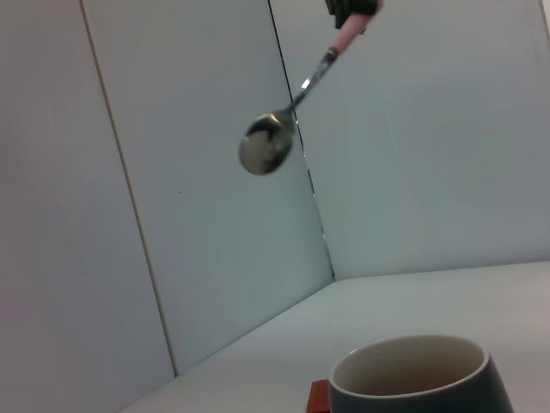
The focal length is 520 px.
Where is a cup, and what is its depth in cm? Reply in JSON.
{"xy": [417, 379], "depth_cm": 26.8}
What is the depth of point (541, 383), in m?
0.388
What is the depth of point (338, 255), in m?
0.927
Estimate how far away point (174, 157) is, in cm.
67.3
